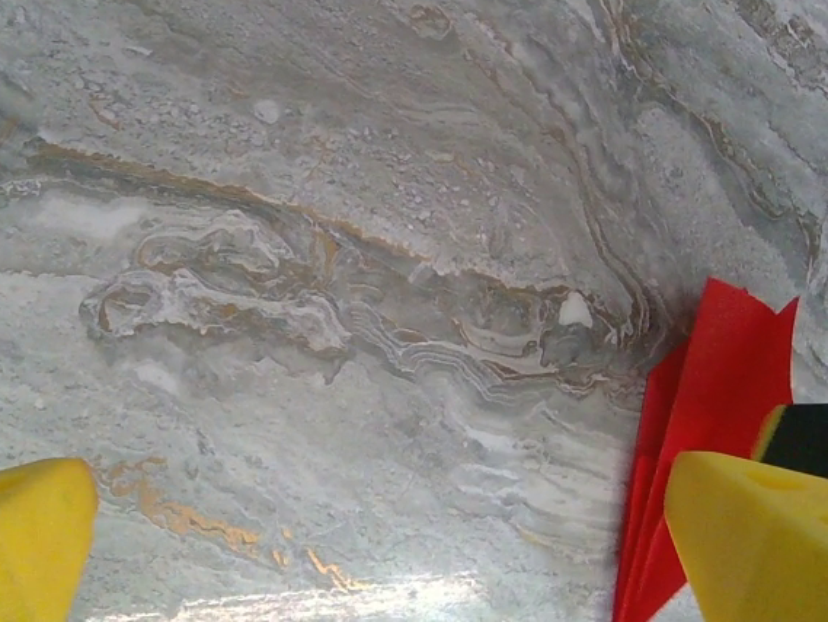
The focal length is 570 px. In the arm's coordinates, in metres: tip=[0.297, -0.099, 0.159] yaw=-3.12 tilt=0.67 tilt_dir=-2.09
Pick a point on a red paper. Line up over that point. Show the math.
Red paper: pixel (709, 396)
Spot straight below the gripper: (240, 399)
Gap right in the image ≈ 0.254 m
Gap up in the image ≈ -0.007 m
Image right, in the arm's axes = (cos(yaw), sin(yaw)) = (cos(-3.12), sin(-3.12)) = (-1.000, -0.022)
Image up, in the arm's axes = (-sin(yaw), cos(yaw)) = (0.022, -1.000)
Move = gap right · image right + gap up · image up = 0.254 · (-1.000, -0.022) + (-0.007) · (0.022, -1.000) = (-0.254, 0.001) m
New position = tip + move = (0.297, -0.099) + (-0.254, 0.001) = (0.043, -0.098) m
Distance to move = √((-0.254)² + 0.001²) = 0.254 m
Lined up before the move (within 0.02 m)? 0.254 ≥ 0.02, so no
